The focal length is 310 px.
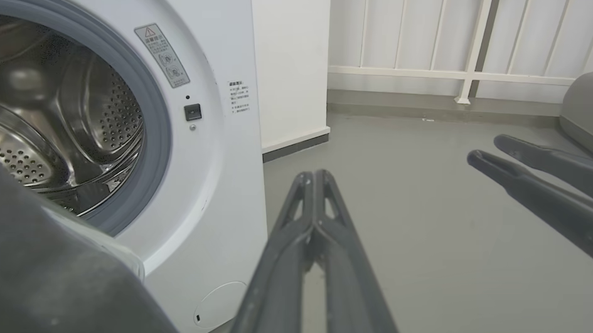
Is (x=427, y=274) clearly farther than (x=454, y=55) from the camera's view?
No

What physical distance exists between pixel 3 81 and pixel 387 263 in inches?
36.83

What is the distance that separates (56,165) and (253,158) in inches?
19.61

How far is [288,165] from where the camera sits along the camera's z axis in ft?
4.094

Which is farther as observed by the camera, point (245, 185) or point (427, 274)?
point (427, 274)

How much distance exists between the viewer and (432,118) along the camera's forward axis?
67.15 inches

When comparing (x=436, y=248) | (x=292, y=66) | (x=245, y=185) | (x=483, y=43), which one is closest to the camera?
(x=245, y=185)

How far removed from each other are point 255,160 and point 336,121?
120.5cm

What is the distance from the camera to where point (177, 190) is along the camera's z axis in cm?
48.5

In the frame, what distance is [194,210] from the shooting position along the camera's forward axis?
51.0 cm

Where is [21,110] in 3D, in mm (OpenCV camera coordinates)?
(-556, -113, 643)

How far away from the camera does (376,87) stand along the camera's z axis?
6.485ft

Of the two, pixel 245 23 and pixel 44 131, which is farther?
pixel 44 131

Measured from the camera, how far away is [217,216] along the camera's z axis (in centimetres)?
52.6

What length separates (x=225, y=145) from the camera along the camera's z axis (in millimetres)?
481

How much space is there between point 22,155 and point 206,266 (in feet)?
1.512

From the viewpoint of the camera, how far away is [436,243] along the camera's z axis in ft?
2.867

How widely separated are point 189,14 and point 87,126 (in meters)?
0.491

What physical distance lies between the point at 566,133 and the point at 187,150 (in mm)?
1681

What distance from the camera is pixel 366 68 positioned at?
6.146 feet

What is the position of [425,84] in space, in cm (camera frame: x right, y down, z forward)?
(81.0, -51.8, 187.4)

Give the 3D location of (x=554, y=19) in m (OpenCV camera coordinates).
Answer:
(1.367, -0.785, 1.482)

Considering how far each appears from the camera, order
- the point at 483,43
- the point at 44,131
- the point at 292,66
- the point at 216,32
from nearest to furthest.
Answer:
the point at 216,32, the point at 44,131, the point at 292,66, the point at 483,43
